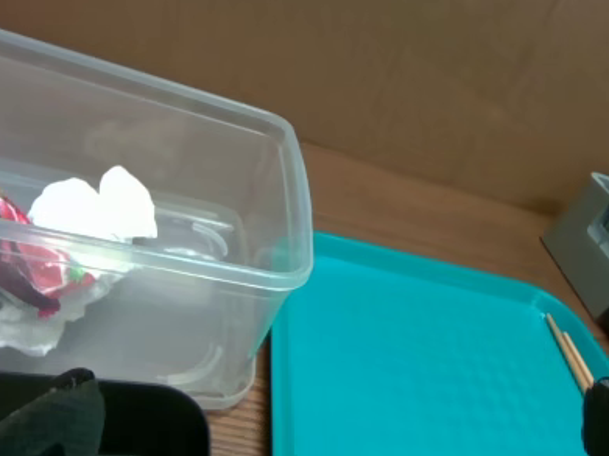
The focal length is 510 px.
Input: I want to know how far point (187, 91) is from the camera. Tell me briefly.
Output: Point (187, 91) is at a depth of 0.350 meters.
Input: Which has the larger depth value, point (295, 181) or point (153, 344)? Tell me briefly.
Output: Between point (295, 181) and point (153, 344), the one lying at greater depth is point (295, 181).
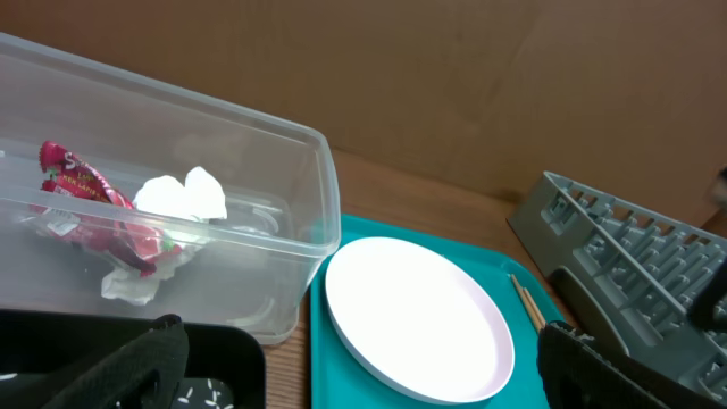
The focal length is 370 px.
Input: I want to know how far point (269, 35) is from the camera. Tell me briefly.
Output: Point (269, 35) is at a depth of 0.507 meters.
Input: Which has the larger depth value, point (609, 356) or point (151, 223)? Tell me briefly.
Output: Between point (609, 356) and point (151, 223), the one lying at greater depth is point (151, 223).
